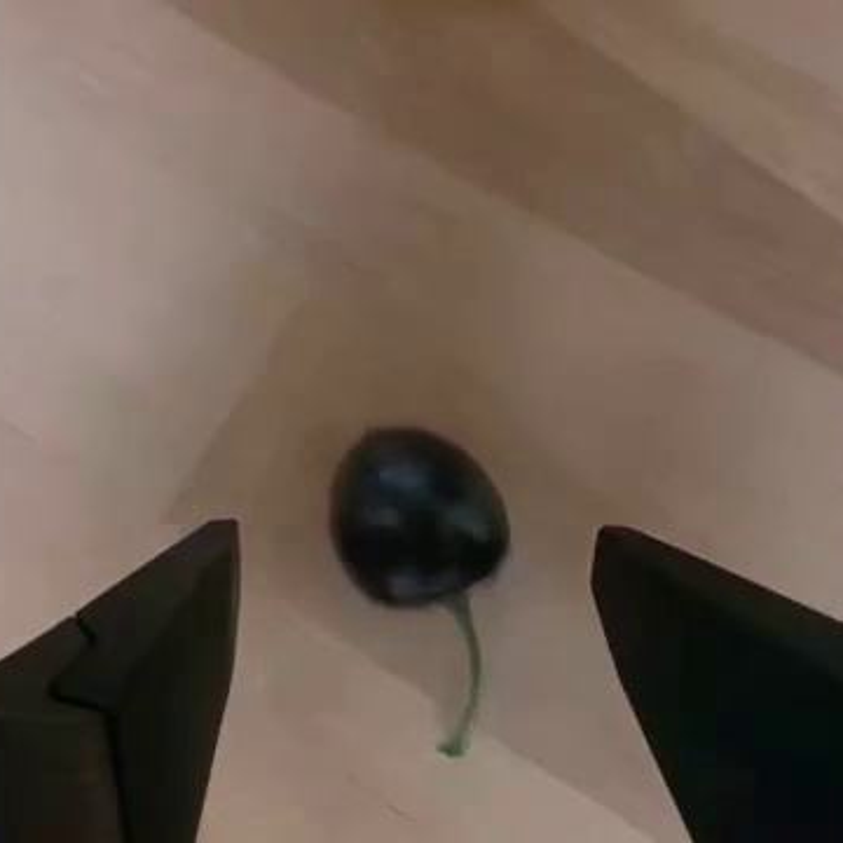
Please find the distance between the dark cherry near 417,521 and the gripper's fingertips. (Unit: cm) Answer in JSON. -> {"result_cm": 0.6}
